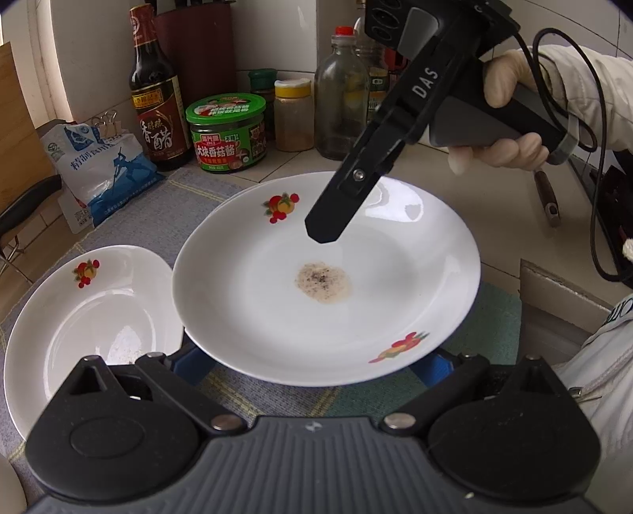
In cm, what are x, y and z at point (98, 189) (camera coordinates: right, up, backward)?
(-25.8, 9.1, -27.8)

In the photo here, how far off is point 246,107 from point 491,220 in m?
0.319

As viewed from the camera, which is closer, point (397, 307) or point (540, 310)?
point (397, 307)

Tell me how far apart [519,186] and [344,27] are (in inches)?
12.81

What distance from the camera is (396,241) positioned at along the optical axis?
196 mm

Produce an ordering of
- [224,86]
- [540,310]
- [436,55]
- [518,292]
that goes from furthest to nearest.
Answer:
[224,86] > [540,310] > [518,292] > [436,55]

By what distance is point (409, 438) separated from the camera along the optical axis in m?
0.054

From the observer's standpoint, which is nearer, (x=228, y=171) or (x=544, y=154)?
(x=544, y=154)

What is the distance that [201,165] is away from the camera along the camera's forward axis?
357mm

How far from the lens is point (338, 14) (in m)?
0.300

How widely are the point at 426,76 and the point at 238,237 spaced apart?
0.150m

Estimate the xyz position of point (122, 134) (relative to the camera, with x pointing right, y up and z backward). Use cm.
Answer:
(-25.8, 17.7, -30.8)

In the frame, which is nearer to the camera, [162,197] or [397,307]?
[397,307]

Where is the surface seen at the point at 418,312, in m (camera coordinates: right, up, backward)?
(0.055, -0.024, -0.147)

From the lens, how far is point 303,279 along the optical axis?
0.179 m

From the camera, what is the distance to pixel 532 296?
0.866ft

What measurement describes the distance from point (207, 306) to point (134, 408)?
0.297ft

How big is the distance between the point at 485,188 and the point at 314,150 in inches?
9.51

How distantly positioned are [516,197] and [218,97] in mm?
431

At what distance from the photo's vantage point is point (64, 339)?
0.178m

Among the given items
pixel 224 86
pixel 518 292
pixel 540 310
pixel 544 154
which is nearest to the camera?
pixel 544 154

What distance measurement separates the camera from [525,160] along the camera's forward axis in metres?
0.157

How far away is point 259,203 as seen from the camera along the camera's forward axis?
214 millimetres
